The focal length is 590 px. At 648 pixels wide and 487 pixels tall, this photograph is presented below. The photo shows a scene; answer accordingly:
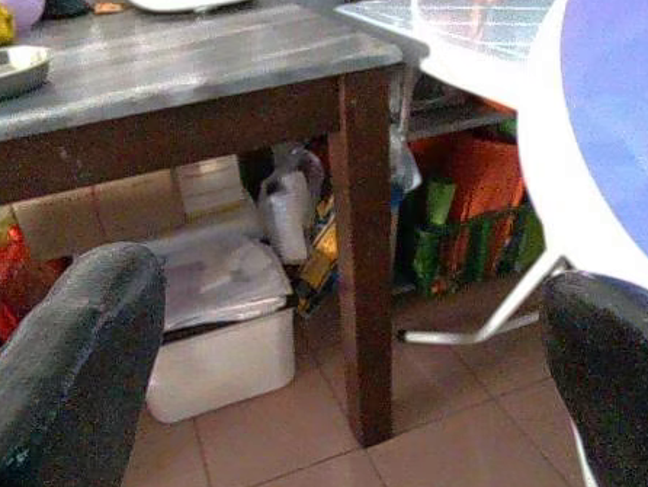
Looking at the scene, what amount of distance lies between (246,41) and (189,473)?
29.72 inches

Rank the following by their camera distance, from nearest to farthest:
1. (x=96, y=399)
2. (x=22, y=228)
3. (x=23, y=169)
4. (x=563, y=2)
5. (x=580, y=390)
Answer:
1. (x=96, y=399)
2. (x=580, y=390)
3. (x=563, y=2)
4. (x=23, y=169)
5. (x=22, y=228)

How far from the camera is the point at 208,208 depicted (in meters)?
1.248

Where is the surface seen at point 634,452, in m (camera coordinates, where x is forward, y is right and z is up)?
(0.077, 0.040, -0.027)

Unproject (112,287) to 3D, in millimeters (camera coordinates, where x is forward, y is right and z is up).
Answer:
(80, -29, -6)

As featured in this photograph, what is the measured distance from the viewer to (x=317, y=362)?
127.3 cm

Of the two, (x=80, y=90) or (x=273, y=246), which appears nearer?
(x=80, y=90)

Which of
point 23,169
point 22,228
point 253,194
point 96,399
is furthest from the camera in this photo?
point 253,194

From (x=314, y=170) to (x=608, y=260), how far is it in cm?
107.8

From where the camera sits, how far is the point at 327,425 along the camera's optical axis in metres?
1.127

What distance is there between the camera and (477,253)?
134.4 centimetres

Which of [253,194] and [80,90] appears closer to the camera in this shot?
[80,90]

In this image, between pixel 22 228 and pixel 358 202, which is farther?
pixel 22 228

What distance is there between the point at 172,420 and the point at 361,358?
0.454 meters

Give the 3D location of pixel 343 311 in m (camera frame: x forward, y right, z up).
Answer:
(0.940, 0.030, -0.109)

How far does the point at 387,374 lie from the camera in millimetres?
995

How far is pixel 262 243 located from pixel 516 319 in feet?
1.718

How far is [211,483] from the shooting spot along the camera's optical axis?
103.9 centimetres

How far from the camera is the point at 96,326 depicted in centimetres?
7.2

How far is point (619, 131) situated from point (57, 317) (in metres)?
0.219

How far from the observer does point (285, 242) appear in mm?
1192

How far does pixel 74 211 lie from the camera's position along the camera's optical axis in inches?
44.05

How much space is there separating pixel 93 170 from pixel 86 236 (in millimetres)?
561
